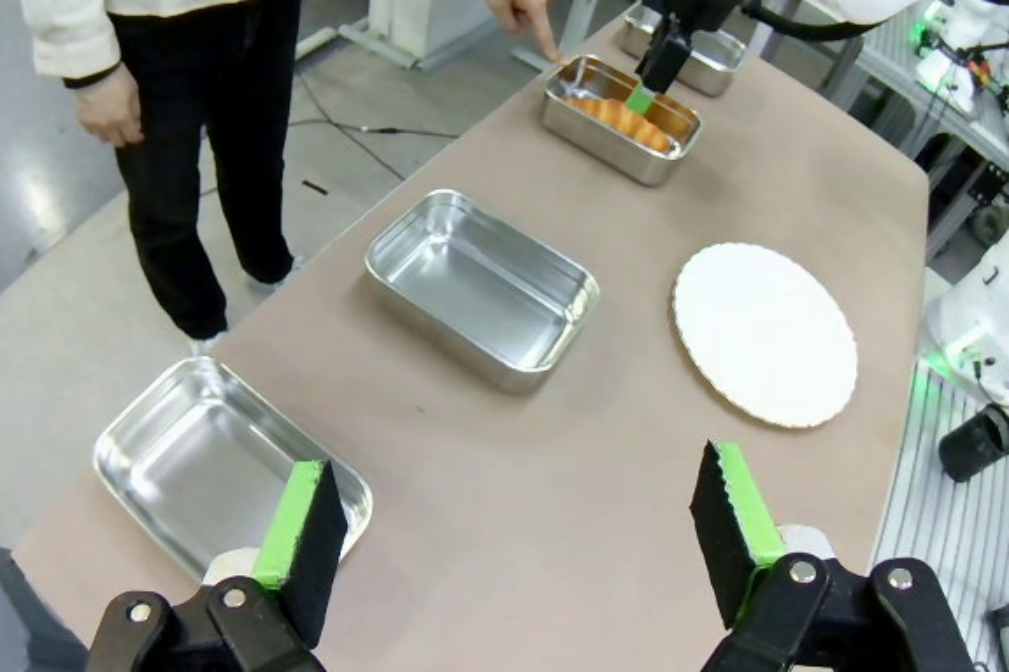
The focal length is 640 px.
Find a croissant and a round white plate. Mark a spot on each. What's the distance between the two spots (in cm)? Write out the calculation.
Croissant: pixel (608, 111), depth ≈ 72.2 cm
Round white plate: pixel (764, 330), depth ≈ 61.4 cm
Offset across the image ≈ 29.2 cm
Depth offset = 72.2 − 61.4 = 10.8 cm
Total distance = √(offset across the image² + depth offset²) = √(29.2² + 10.8²) = 31.1 cm
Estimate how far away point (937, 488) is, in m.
0.71
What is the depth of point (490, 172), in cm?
68.9
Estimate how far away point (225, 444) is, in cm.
46.6
